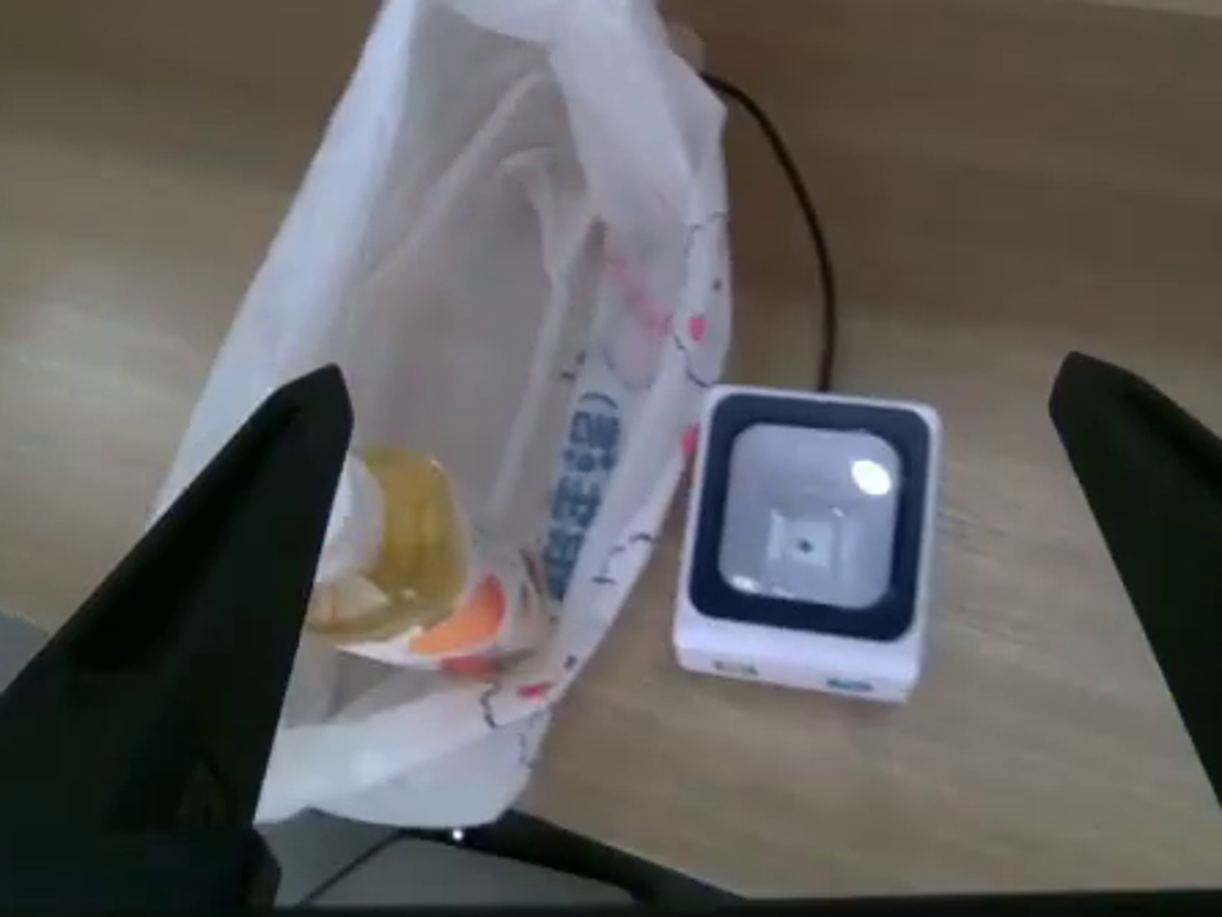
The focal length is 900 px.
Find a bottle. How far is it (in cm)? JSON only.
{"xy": [424, 594], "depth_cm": 28.1}
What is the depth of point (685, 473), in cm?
38.5
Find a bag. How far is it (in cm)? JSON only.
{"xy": [498, 262], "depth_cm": 46.9}
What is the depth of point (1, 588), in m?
0.459
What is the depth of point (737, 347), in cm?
43.9
